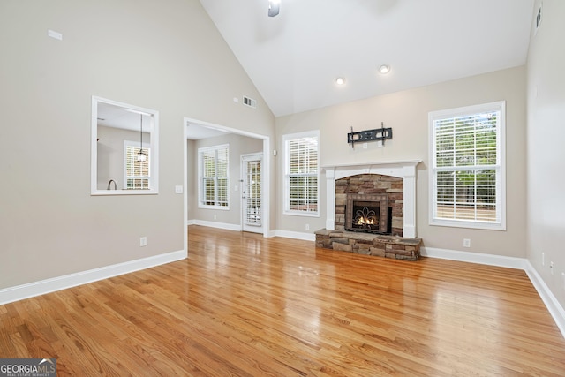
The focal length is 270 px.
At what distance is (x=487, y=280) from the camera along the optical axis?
11.4 feet

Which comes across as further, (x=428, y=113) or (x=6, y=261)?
(x=428, y=113)

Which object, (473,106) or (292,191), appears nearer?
(473,106)

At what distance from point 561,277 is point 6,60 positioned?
18.6 feet

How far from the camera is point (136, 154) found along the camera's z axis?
7.42 meters

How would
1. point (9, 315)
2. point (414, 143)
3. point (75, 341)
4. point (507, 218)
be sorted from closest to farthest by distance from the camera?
point (75, 341)
point (9, 315)
point (507, 218)
point (414, 143)

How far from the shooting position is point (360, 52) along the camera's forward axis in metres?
4.61

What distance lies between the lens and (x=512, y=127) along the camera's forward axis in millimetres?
4004

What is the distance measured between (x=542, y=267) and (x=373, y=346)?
2381 millimetres

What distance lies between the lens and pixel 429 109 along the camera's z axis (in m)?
4.65

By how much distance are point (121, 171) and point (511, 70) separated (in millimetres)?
8401

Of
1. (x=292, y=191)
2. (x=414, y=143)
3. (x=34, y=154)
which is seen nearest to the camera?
(x=34, y=154)

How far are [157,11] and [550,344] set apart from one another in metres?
5.93

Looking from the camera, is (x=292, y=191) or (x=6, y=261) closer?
(x=6, y=261)

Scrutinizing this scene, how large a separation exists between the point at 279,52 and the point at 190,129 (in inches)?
124

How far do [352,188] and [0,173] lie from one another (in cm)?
509

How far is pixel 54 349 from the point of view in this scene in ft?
6.49

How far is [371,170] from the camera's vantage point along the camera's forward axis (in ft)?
17.1

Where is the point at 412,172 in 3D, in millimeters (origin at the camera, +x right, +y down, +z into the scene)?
(2302, -281, 4730)

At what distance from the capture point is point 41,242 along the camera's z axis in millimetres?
3031

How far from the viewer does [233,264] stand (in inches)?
164

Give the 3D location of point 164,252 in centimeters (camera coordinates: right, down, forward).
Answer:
(-188, 101, 427)

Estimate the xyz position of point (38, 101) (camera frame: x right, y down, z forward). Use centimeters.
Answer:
(-274, -97, 300)
